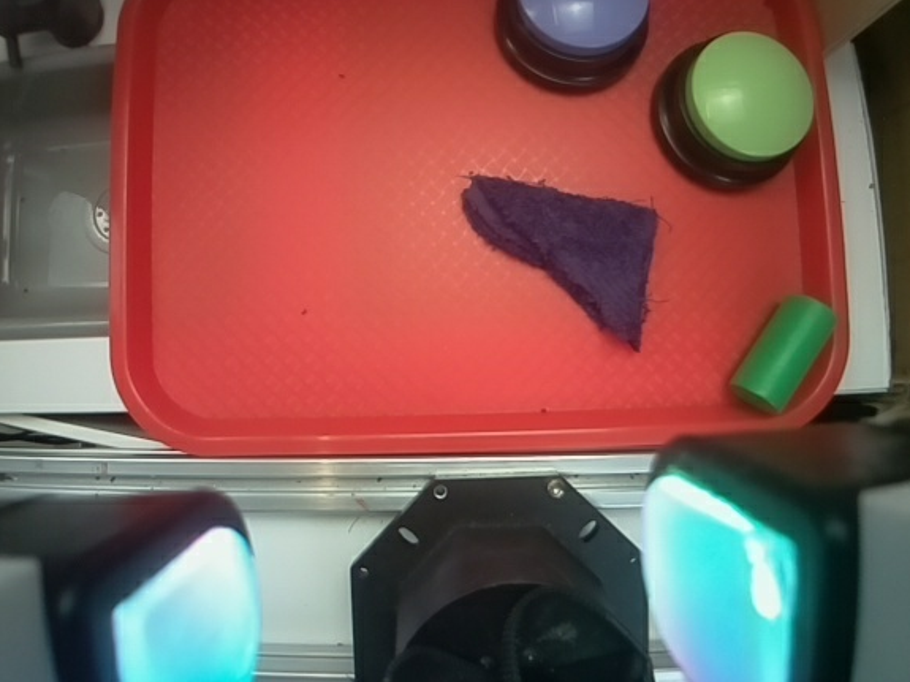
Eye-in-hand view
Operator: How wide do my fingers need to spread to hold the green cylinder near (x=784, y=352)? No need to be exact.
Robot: 3 cm
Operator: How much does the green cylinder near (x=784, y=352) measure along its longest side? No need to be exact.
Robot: 7 cm
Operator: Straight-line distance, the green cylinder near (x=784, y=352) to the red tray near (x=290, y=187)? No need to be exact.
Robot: 29 cm
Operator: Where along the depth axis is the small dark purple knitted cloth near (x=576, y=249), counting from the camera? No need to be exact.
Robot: 28 cm
